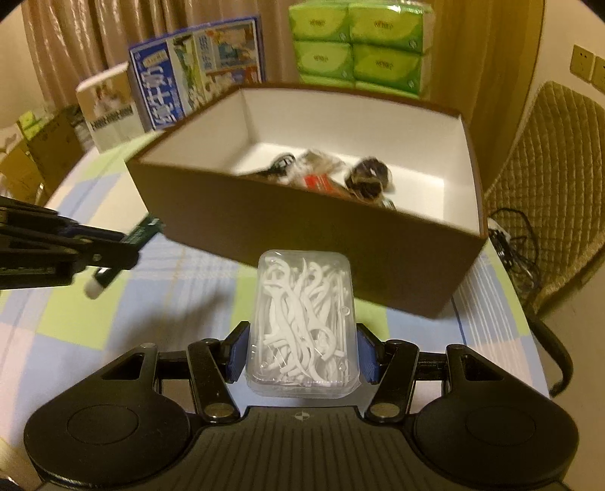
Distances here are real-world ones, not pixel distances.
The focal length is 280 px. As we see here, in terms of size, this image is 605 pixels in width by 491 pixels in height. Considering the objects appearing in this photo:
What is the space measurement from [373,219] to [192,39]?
0.532m

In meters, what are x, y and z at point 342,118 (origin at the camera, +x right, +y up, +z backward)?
(0.058, 0.211, -0.374)

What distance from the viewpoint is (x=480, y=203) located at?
182 millimetres

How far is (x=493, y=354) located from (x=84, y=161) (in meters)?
0.868

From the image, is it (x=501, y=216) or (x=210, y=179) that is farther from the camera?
(x=501, y=216)

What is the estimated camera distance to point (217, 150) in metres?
0.395

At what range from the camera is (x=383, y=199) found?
0.346m

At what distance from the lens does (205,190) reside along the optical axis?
23.2 cm

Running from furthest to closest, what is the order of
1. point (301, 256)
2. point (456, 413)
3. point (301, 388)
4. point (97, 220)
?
point (97, 220)
point (301, 256)
point (301, 388)
point (456, 413)

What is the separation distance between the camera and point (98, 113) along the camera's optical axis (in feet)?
1.487

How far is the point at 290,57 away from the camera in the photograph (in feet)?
1.709

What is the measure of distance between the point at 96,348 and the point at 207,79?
533 millimetres

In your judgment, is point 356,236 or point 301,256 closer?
point 301,256

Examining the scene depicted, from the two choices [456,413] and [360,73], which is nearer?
[456,413]

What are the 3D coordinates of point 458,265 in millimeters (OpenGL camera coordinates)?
(113, -3, -184)

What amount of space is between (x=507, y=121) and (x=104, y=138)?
3.742ft

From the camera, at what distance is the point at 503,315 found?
0.797ft

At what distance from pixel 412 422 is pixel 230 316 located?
23.4 centimetres

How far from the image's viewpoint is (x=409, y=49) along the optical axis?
1.126ft

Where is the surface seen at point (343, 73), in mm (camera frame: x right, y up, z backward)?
(79, 362, -454)

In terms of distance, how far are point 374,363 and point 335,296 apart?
0.163 ft

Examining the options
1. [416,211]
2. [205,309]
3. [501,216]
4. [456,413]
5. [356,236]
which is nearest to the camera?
[456,413]

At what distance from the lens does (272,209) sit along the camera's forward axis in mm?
218
